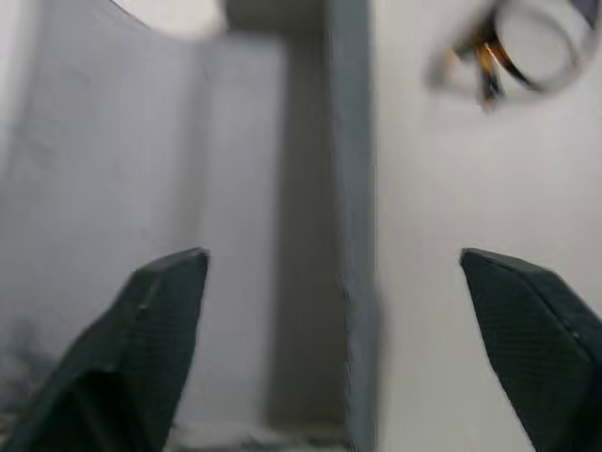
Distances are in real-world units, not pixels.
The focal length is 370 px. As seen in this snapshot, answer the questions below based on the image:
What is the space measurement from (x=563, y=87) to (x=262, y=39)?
0.123 m

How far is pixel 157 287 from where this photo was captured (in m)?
0.071

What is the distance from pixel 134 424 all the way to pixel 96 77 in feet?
0.473

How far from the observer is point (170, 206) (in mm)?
140

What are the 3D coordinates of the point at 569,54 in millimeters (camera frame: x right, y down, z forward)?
(110, -72, 149)

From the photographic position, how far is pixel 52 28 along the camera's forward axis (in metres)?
0.158

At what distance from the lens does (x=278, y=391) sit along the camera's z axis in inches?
4.84

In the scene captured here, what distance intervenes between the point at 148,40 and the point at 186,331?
0.434 ft

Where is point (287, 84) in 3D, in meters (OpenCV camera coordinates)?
(-0.005, -0.059, 0.149)

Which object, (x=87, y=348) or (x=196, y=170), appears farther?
(x=196, y=170)

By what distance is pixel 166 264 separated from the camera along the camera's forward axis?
0.082 metres

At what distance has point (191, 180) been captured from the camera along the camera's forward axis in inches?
5.59

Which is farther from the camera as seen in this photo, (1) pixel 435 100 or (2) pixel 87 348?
(1) pixel 435 100

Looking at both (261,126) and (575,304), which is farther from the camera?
(261,126)

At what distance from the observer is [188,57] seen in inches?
6.06

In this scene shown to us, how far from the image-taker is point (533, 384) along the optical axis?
7.0 centimetres

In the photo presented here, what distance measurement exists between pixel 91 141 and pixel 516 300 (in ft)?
0.502

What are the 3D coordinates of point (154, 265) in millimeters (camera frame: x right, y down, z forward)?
(-32, 8, 82)

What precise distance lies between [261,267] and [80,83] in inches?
4.29

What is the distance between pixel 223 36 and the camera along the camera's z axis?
0.509 ft
